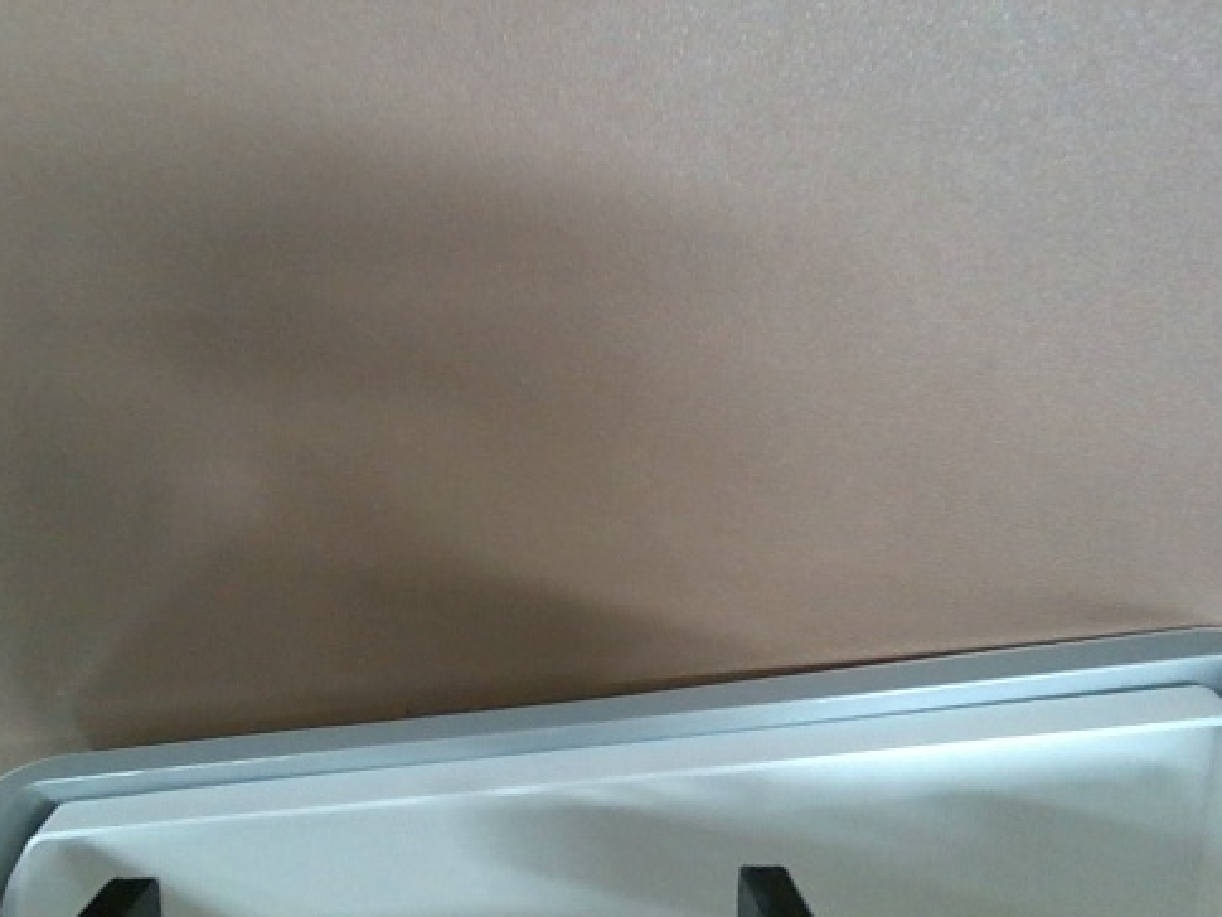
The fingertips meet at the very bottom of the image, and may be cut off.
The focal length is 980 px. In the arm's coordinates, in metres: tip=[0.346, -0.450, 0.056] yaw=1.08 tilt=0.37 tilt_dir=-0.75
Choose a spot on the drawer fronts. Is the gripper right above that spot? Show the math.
Drawer fronts: pixel (613, 882)
Going straight down, the gripper lands at: (500, 672)
Offset right in the picture ≈ 0.026 m
Offset up in the picture ≈ -0.034 m
Picture right, in the arm's axes = (cos(yaw), sin(yaw)) = (cos(1.08), sin(1.08)) = (0.471, 0.882)
Picture up, in the arm's axes = (-sin(yaw), cos(yaw)) = (-0.882, 0.471)
Move = offset right × picture right + offset up × picture up = 0.026 × (0.471, 0.882) + (-0.034) × (-0.882, 0.471) = (0.042, 0.007) m
New position = tip + move = (0.346, -0.450) + (0.042, 0.007) = (0.388, -0.443) m
Distance to move = √(0.042² + 0.007²) = 0.043 m
Lined up (within 0.02 m)? 0.043 ≥ 0.02, so no
